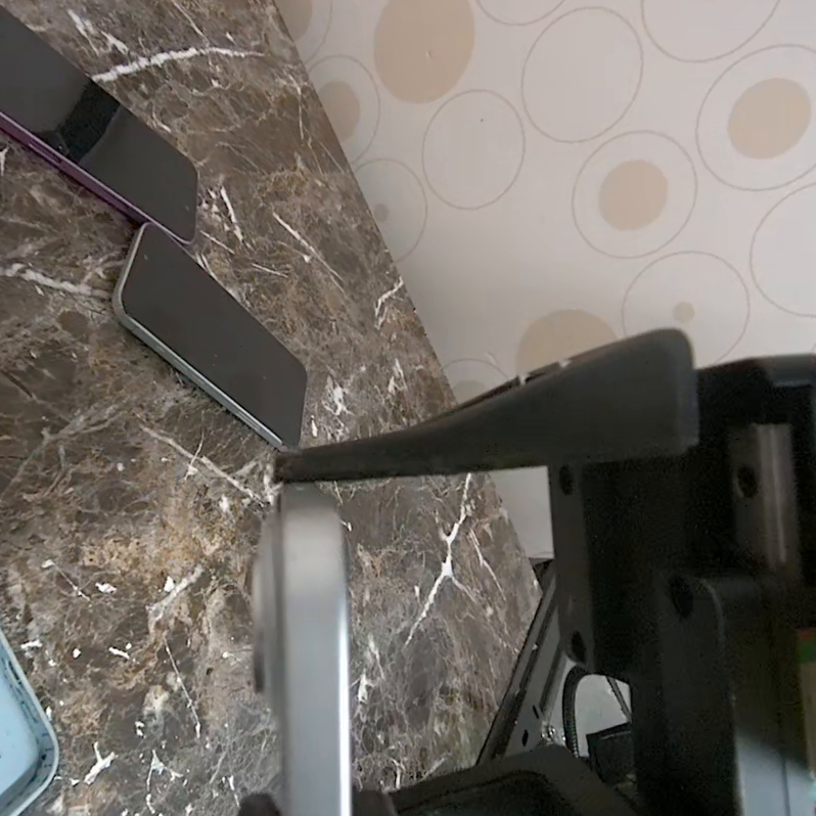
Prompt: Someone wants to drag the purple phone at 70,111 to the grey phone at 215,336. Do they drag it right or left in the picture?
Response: right

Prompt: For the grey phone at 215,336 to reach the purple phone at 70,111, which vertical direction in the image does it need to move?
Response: up

